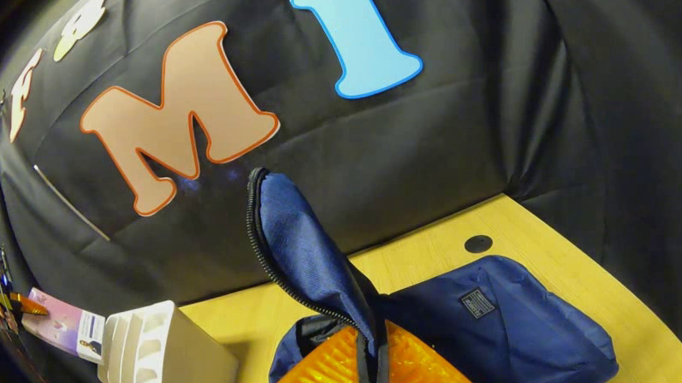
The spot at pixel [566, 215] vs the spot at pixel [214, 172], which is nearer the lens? the spot at pixel [214, 172]
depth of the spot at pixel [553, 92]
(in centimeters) 40.2 centimetres
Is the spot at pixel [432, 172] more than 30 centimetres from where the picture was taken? yes
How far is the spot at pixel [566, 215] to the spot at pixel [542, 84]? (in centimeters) 36.2 centimetres
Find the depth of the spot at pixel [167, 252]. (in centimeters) 50.2 centimetres
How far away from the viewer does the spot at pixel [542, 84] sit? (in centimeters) 39.9 centimetres
